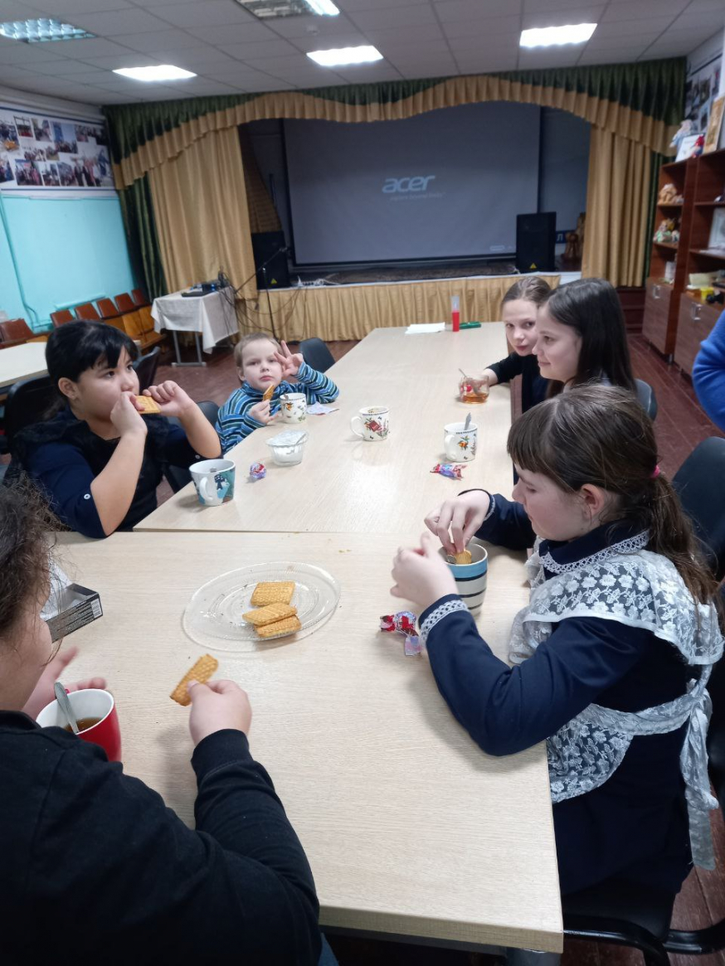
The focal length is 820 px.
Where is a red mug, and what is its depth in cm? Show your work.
Position in the image: (89, 710)
Edges: (51, 701), (120, 733)
Apparent size = sqrt((120 - 51)^2 + (733 - 701)^2) = 76 px
Actual size: about 10.1 cm
Distance from the camera = focal length * actual size / apparent size = 820 * 10.1 / 76 = 109.0 cm
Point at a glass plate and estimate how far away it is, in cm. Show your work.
Position in the image: (235, 599)
Edges: (183, 622), (338, 585)
Apparent size = sqrt((338 - 183)^2 + (622 - 585)^2) = 159 px
Actual size: about 27.2 cm
Distance from the camera = focal length * actual size / apparent size = 820 * 27.2 / 159 = 140.3 cm
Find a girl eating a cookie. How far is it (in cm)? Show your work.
Position in the image: (106, 434)
Edges: (106, 326), (109, 534)
Apparent size = sqrt((109 - 106)^2 + (534 - 326)^2) = 208 px
Actual size: about 48.9 cm
Distance from the camera = focal length * actual size / apparent size = 820 * 48.9 / 208 = 192.8 cm
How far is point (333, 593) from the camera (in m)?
1.413
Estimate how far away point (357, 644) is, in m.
1.283
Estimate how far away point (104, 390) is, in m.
1.924
